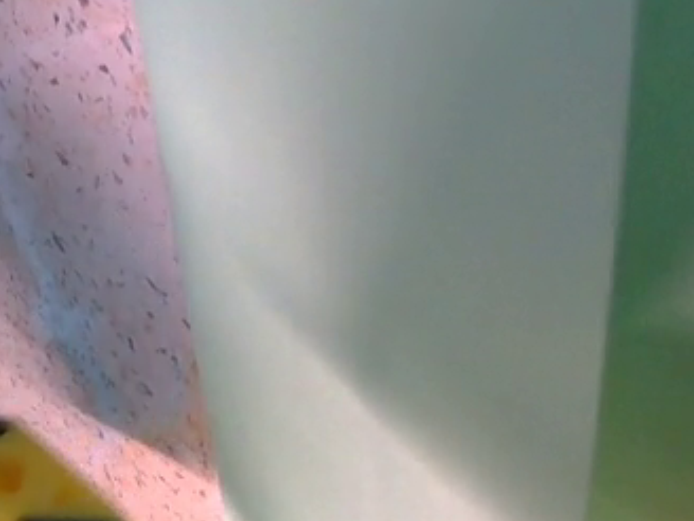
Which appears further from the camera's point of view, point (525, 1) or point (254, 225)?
point (254, 225)

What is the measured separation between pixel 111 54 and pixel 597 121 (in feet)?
0.291

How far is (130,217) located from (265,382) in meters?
0.042

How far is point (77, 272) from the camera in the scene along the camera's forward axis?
18.6cm

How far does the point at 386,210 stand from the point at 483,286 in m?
0.016

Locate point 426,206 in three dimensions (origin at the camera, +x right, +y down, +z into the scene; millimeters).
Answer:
(9, -6, 97)

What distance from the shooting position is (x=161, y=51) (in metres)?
0.125

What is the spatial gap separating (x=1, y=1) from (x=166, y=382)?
0.272 ft

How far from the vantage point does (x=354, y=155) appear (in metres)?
0.103

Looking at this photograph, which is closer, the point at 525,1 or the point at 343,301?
the point at 525,1

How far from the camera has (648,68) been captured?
0.240 feet

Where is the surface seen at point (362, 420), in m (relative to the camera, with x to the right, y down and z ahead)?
(0.002, 0.024, 0.125)

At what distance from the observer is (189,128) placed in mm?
127

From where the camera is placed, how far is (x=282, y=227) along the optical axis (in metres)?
0.120

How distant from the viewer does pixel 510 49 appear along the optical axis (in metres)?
0.080

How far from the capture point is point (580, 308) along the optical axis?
0.283ft

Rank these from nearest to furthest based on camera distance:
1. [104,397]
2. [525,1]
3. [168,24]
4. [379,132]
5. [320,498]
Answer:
[525,1]
[379,132]
[168,24]
[320,498]
[104,397]

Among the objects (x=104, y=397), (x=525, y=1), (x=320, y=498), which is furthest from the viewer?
(x=104, y=397)

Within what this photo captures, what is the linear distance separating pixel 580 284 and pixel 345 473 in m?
0.064

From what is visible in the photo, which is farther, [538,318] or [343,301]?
[343,301]

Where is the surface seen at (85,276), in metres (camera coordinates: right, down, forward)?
(-0.058, 0.004, 0.184)

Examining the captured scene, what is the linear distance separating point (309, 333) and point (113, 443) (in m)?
0.114

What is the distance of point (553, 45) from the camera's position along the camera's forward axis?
77 millimetres
